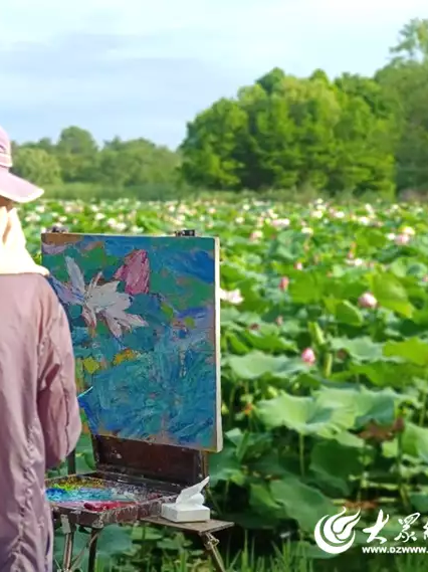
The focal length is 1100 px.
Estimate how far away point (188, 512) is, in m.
2.389
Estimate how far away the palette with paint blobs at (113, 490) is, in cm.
246.3
